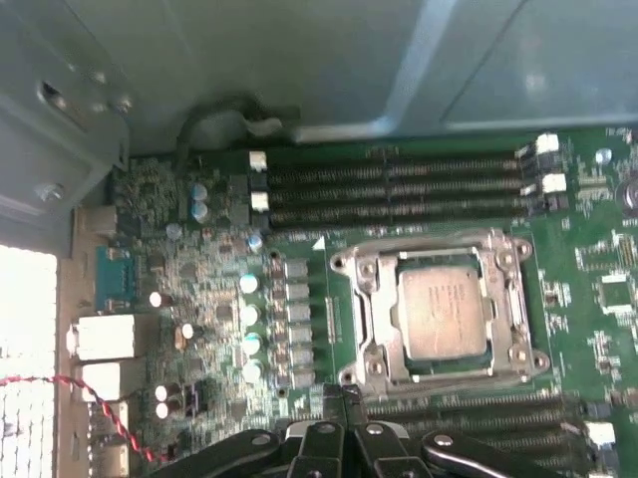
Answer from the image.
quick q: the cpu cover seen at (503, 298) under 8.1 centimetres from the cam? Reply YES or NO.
NO
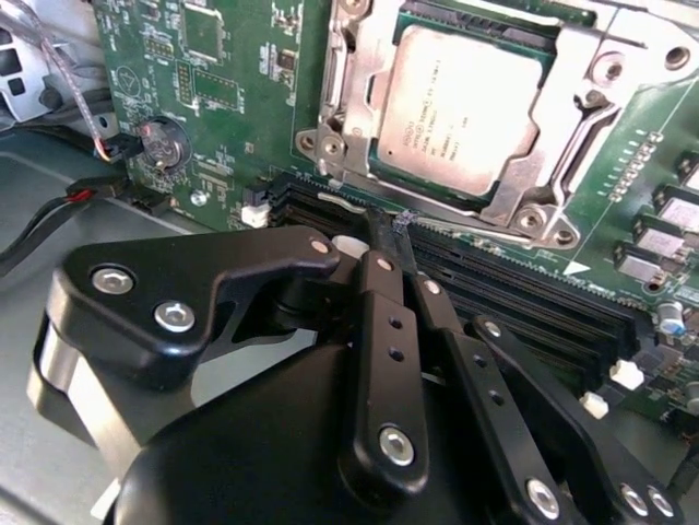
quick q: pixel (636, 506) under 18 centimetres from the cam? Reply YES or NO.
YES
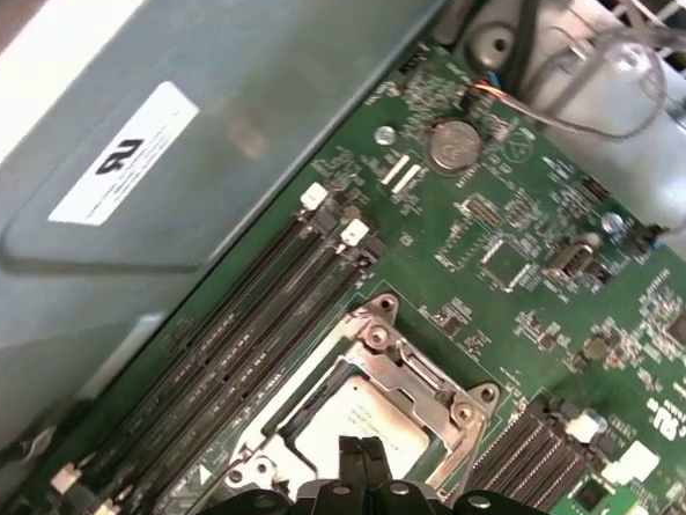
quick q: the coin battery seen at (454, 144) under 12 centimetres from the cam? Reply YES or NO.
NO
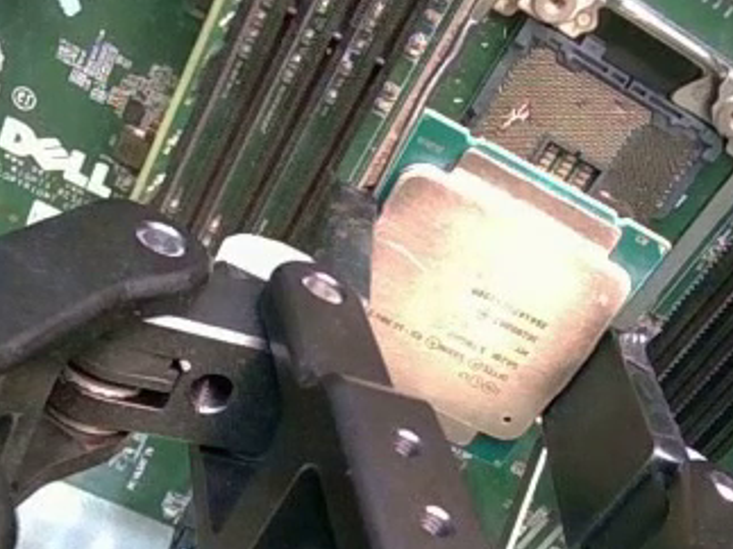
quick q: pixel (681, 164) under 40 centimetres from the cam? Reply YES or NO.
YES
